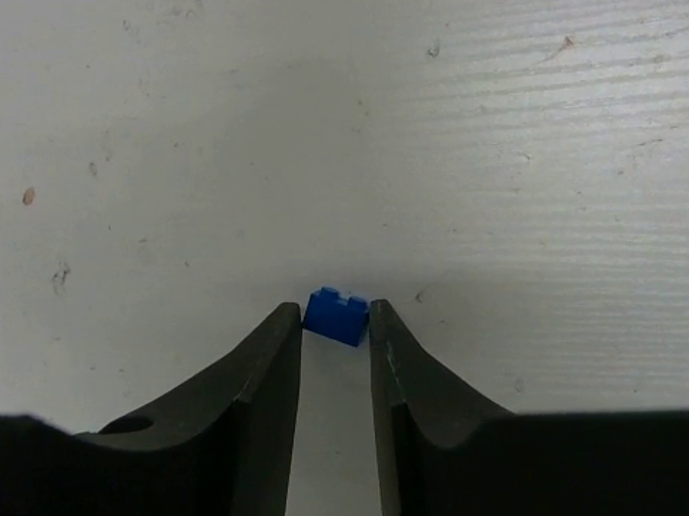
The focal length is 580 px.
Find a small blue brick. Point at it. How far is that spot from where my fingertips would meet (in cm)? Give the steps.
Where the fingertips would meet: pixel (334, 314), depth ≈ 14.9 cm
Small blue brick: pixel (333, 316), depth ≈ 15.0 cm
Ahead = object depth - fingertip depth = 15.0 - 14.9 = 0.1 cm
Right of the fingertips ≈ 0.0 cm
Down from the fingertips ≈ 0.1 cm
Total distance = √(ahead² + right² + down²) = √(0.1² + 0.0² + 0.1²) = 0.1 cm
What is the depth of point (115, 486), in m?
0.046
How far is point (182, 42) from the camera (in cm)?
16.3
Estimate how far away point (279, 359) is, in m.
0.114
